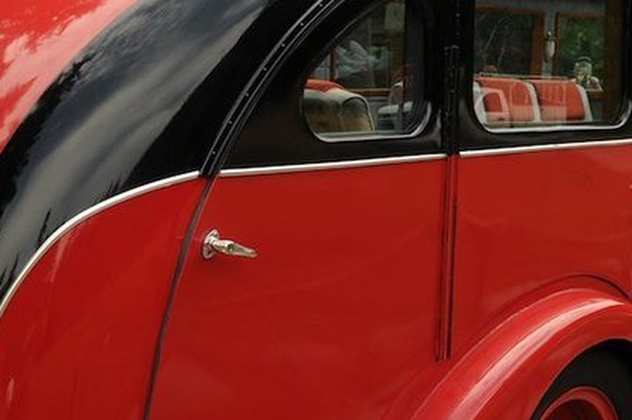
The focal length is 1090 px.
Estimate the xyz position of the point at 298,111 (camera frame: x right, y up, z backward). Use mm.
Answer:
(-33, 204, -2353)

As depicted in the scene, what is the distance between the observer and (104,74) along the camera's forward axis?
2.15 m

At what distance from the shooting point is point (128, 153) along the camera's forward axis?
2.07 m

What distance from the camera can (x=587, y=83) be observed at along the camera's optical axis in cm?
331

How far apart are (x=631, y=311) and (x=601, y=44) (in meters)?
0.83

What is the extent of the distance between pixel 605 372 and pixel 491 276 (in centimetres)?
62

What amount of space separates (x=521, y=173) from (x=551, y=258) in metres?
0.29

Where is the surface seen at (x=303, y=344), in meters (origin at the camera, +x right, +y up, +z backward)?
(-0.03, -0.29, -2.36)

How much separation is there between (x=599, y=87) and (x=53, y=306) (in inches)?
78.0

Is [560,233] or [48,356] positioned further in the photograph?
[560,233]

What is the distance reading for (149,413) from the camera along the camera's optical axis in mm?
2070

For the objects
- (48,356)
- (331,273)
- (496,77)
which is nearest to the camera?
(48,356)

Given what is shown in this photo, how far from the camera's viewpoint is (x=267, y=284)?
228 cm

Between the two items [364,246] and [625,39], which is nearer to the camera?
[364,246]

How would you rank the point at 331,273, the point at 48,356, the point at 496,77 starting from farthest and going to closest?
the point at 496,77 → the point at 331,273 → the point at 48,356

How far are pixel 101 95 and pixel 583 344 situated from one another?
155 centimetres

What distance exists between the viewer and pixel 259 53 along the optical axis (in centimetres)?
228

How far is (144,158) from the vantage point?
2083mm

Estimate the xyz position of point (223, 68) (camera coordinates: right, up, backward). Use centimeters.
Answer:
(-18, 28, -223)

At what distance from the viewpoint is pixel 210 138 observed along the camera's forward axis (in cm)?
218

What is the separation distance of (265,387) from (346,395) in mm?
264

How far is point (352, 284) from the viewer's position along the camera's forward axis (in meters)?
2.47

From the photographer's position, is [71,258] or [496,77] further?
[496,77]
